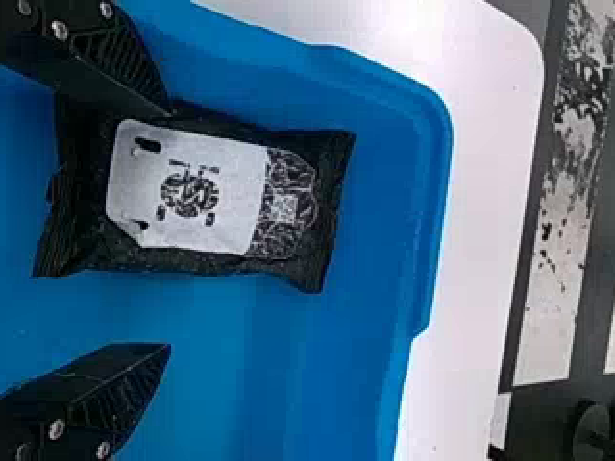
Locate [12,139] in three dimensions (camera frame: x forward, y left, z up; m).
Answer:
(0.178, 0.124, 0.039)

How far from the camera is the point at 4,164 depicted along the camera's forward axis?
6.98 inches

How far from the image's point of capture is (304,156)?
21.2cm

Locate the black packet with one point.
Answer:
[187, 193]

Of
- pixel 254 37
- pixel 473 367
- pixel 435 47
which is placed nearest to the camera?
pixel 254 37

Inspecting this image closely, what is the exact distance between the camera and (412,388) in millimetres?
309

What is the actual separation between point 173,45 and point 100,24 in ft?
0.118

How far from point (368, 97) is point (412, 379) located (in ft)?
0.706

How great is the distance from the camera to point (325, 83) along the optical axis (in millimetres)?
183

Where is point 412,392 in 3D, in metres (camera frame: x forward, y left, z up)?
(0.310, -0.079, -0.122)

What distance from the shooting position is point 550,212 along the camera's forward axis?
1.637 m

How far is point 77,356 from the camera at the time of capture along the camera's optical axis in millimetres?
200

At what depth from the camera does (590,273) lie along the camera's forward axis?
1827 mm

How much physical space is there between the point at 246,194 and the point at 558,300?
6.206 ft

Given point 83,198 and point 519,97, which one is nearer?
point 83,198

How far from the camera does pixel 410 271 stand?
0.202 metres

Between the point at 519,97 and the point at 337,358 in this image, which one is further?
the point at 519,97

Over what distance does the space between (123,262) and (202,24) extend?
0.345 feet
